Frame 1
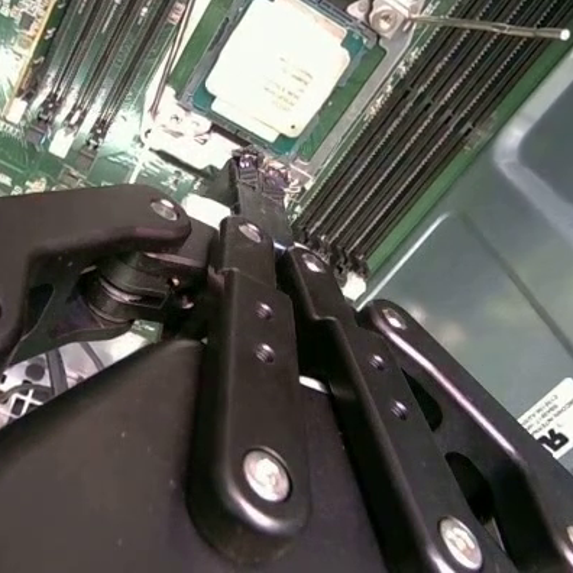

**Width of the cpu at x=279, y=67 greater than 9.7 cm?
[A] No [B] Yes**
A

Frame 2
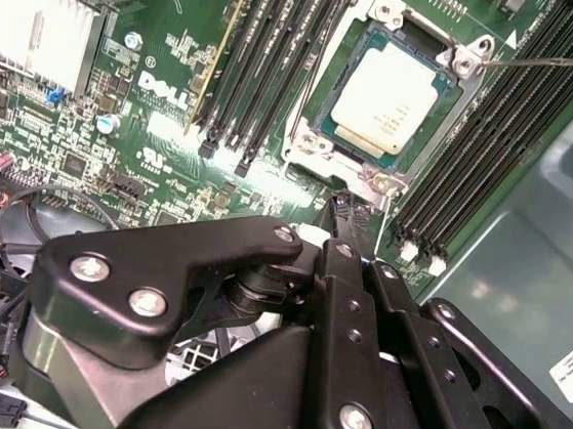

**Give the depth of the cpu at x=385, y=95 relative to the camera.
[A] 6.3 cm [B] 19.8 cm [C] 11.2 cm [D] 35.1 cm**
B

